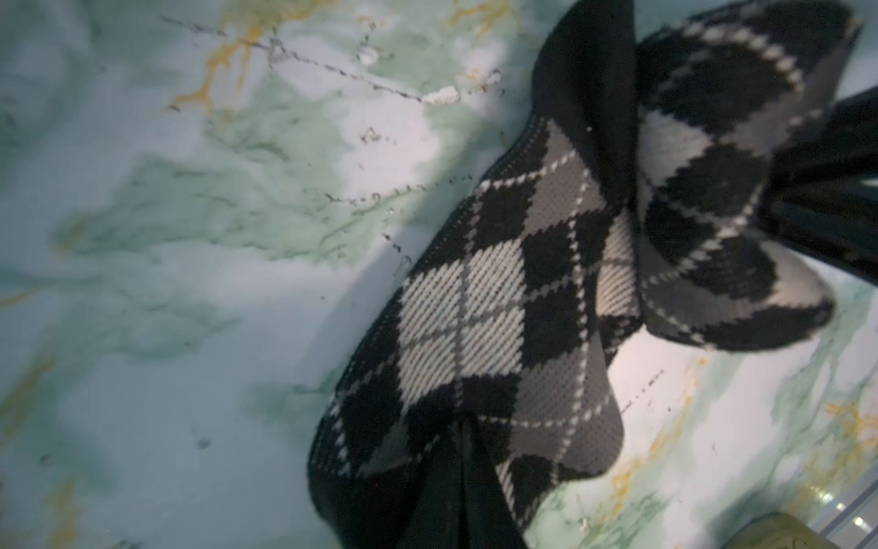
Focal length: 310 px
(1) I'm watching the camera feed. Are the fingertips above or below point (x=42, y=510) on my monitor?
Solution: Above
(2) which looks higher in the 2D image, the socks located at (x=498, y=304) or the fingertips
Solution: The socks located at (x=498, y=304)
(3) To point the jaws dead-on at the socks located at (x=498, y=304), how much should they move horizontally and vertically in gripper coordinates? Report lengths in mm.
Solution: Right by 12 mm, up by 40 mm
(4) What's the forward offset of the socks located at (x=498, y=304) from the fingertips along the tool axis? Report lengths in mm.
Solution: 6 mm
